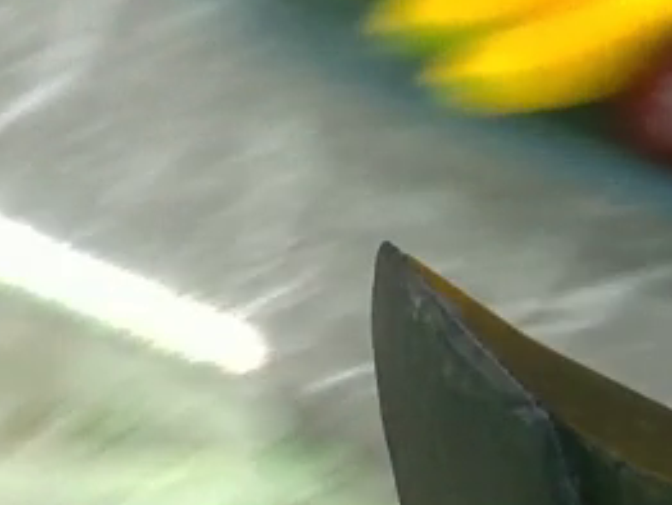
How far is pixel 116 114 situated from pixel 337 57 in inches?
4.26

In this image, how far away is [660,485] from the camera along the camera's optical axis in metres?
0.071

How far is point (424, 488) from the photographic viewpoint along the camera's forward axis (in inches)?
4.86

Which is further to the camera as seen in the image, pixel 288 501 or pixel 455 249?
pixel 455 249

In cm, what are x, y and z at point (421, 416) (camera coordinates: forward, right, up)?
(12.3, 0.9, -1.9)

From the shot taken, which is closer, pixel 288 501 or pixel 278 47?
pixel 288 501

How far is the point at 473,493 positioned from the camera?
0.104 meters

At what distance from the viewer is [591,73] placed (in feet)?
1.249

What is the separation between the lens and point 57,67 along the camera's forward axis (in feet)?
1.569

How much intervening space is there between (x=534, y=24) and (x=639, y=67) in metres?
0.044

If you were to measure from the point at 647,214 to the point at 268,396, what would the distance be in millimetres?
179

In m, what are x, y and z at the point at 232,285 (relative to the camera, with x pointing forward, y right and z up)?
(0.453, -0.047, -0.015)

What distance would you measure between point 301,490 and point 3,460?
0.097m

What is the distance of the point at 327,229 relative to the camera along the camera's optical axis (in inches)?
17.98

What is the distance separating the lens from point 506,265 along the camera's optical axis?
1.481 ft

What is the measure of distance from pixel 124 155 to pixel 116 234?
0.127 ft

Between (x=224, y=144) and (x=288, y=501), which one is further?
(x=224, y=144)

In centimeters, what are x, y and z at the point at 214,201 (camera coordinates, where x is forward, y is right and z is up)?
(46.1, -5.6, 2.4)

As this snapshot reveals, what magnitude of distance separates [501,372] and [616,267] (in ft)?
1.193

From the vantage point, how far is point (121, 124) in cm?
47.1

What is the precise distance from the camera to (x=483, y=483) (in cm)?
10.0
